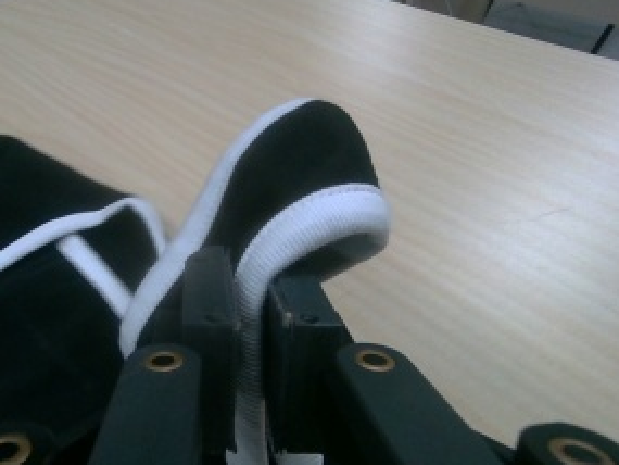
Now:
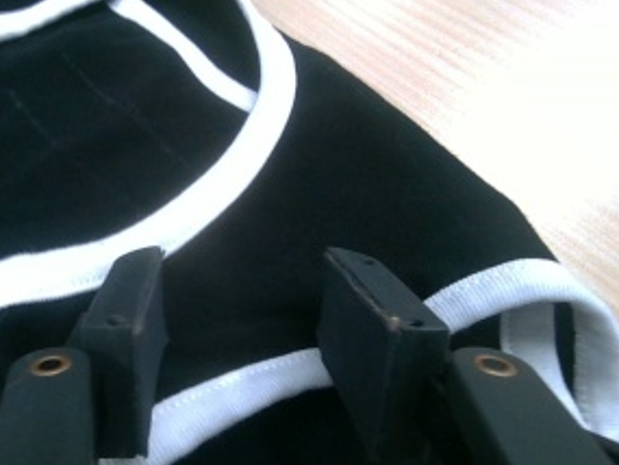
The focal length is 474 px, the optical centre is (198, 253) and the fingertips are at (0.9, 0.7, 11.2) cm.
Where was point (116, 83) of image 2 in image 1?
[53, 325]
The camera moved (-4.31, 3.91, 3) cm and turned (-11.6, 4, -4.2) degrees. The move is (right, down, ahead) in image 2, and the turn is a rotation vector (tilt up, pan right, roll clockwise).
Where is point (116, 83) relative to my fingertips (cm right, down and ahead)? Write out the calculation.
In image 1: (53, 325)
Lens distortion: small
Corrected for the turn = (53, 325) rotated by (11.6, -4, 4.2) degrees = (16, 217)
Parallax in y = 217 - 83 = 134 px
Pixels from centre = 217 - 253 = -36 px
Depth = (focal length * move down - pixels from centre * move ahead) / parallax = (474 * 3.91 - (-36) * 3) / 134 = (1853.34 - (-108)) / 134 = 1961.34 / 134 = 14.6 cm
Right of the camera = (x - centre x) * depth / focal length = (116 - 198) * 14.6 / 474 = -2.5 cm
Down from the camera = (y - centre y) * depth / focal length = (83 - 253) * 14.6 / 474 = -5.2 cm
Offset = (right, down, depth) - fingertips = (-2.5, -5.2, 14.6) - (0.9, 0.7, 11.2) = (-3.4, -5.9, 3.4) cm
Would closing now pinch that exact spot? no
